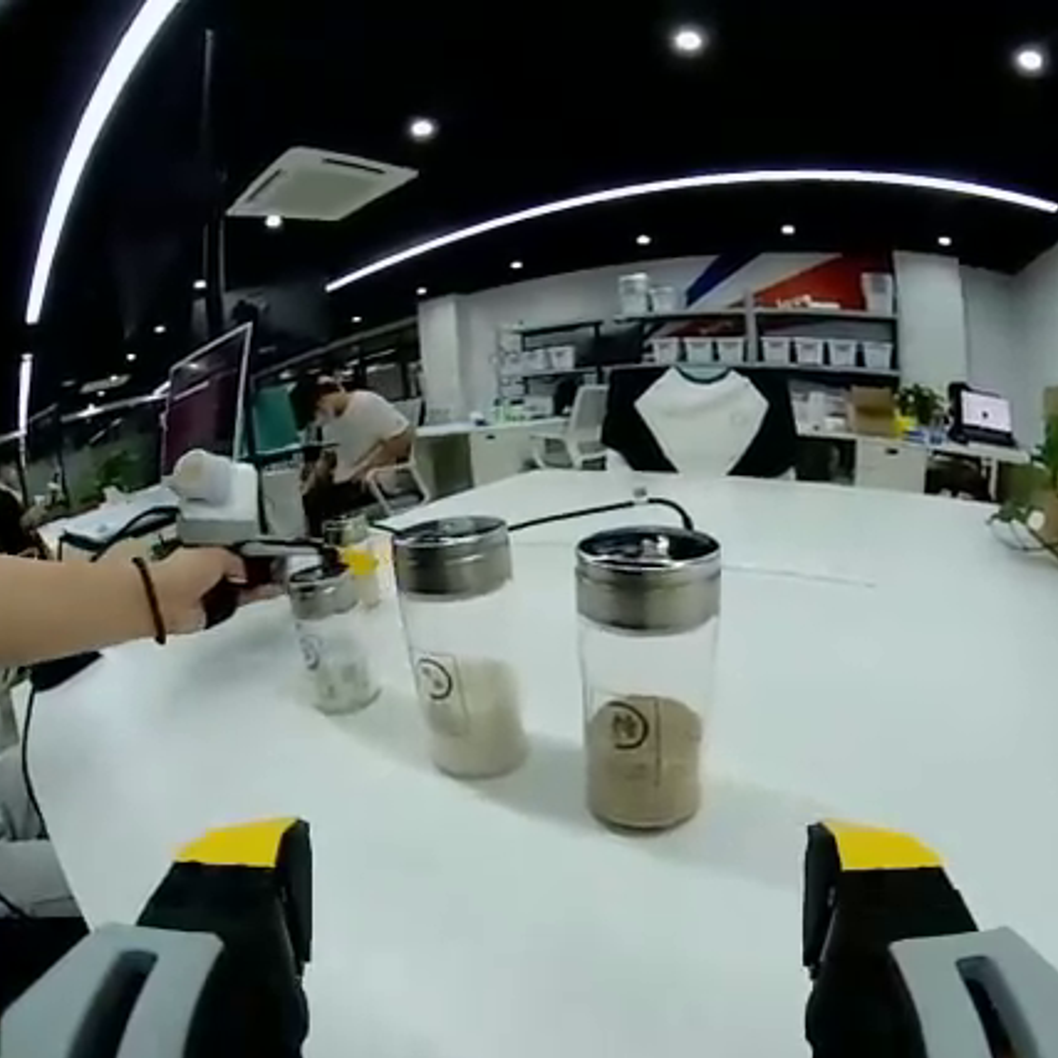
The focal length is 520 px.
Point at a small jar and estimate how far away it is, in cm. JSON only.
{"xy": [647, 583], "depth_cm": 16.8}
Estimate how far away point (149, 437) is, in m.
4.342
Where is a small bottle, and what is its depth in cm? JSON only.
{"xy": [323, 593], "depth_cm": 28.4}
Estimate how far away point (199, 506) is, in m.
0.325
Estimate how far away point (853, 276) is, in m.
3.725
